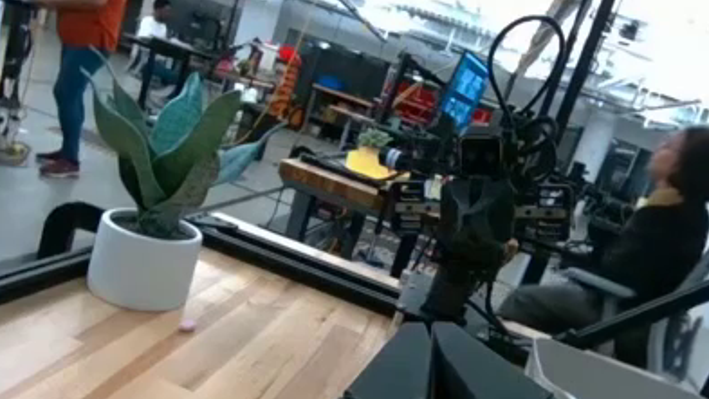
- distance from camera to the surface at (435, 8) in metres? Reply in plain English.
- The camera sees the surface at (435, 8) at a depth of 5.03 m.
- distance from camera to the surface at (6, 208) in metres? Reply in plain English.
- The camera sees the surface at (6, 208) at a depth of 3.06 m.
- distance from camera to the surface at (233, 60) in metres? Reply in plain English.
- The camera sees the surface at (233, 60) at a depth of 5.18 m.
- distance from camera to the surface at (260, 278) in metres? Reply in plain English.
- The camera sees the surface at (260, 278) at a depth of 0.75 m.
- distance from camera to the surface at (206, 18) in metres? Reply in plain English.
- The camera sees the surface at (206, 18) at a depth of 5.21 m.
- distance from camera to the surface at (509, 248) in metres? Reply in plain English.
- The camera sees the surface at (509, 248) at a depth of 0.63 m.
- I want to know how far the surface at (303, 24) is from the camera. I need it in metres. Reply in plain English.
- The camera is separated from the surface at (303, 24) by 5.23 m.
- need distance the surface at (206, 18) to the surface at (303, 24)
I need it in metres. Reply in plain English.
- The direct distance between the surface at (206, 18) and the surface at (303, 24) works out to 0.83 m.
